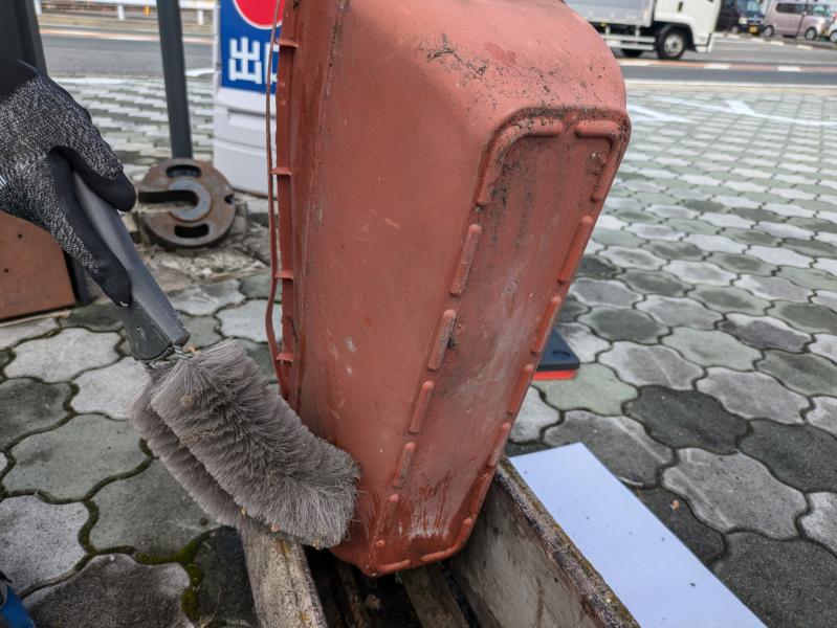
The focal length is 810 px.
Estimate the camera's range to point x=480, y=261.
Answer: 668 millimetres
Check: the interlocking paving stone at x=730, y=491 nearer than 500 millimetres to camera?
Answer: no
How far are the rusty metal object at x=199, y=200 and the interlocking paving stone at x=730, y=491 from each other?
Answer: 1117 millimetres
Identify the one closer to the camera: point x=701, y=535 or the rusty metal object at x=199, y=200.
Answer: point x=701, y=535
